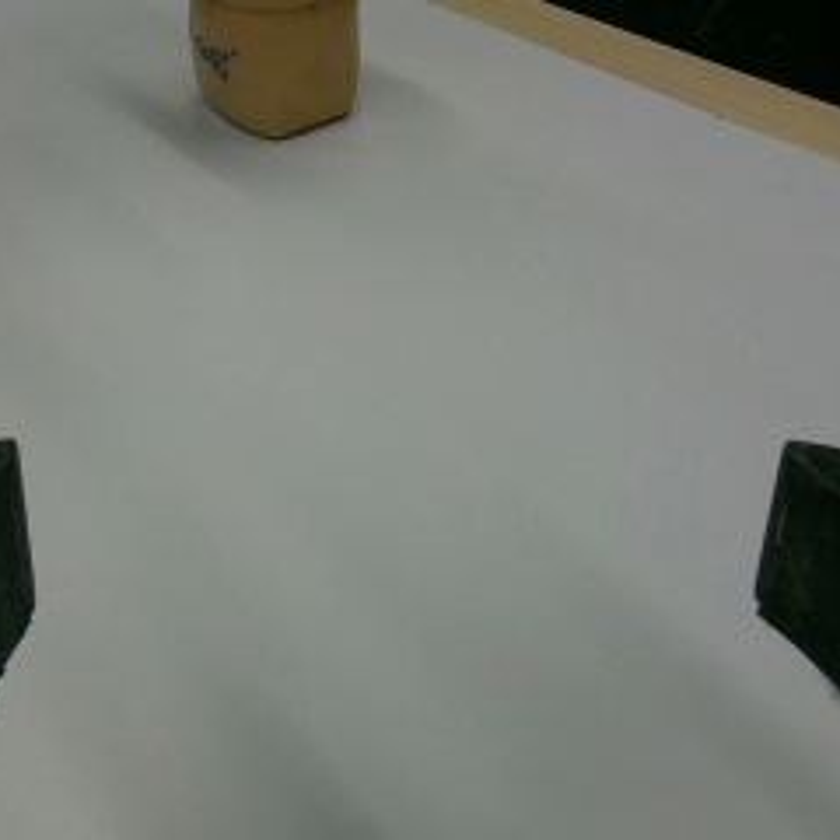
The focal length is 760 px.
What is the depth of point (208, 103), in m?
0.36
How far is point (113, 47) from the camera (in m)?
0.43
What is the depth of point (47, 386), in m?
0.25
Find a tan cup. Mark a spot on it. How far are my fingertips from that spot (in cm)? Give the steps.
Where the fingertips would meet: pixel (387, 463), depth ≈ 11.2 cm
Tan cup: pixel (274, 47), depth ≈ 31.9 cm
Ahead = object depth − fingertip depth = 31.9 − 11.2 = 20.7 cm
Right of the fingertips ≈ -3.1 cm
Down from the fingertips ≈ -16.3 cm
Straight-line distance = √(ahead² + right² + down²) = √(20.7² + (-3.1)² + (-16.3)²) = 26.5 cm
